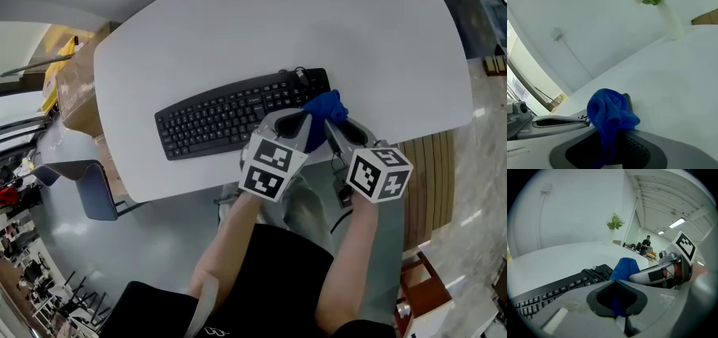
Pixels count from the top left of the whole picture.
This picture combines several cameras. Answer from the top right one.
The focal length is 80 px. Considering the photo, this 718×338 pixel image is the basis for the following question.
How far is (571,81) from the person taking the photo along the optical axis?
78.3 centimetres

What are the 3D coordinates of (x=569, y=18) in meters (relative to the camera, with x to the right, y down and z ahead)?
(-0.335, -0.524, 0.525)

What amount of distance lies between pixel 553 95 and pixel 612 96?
1650 millimetres

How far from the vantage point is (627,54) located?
26.57 inches

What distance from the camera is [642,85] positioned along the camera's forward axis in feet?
0.757

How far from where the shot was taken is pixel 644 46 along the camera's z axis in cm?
64.4

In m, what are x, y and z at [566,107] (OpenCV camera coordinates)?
(-0.306, 0.156, 0.514)

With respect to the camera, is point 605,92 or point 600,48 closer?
point 605,92

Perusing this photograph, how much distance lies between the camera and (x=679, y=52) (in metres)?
0.226

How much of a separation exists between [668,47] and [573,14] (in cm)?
69.4

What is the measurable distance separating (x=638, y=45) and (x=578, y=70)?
22.11 inches

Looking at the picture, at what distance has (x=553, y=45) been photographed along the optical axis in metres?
0.618

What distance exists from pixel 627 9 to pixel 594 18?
0.257m

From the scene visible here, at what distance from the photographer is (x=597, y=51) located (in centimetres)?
66.2

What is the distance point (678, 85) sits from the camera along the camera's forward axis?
0.496 feet

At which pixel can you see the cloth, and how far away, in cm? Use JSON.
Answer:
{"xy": [609, 107], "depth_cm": 9.7}

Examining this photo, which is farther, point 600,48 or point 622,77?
point 600,48

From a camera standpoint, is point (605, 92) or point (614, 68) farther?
point (614, 68)
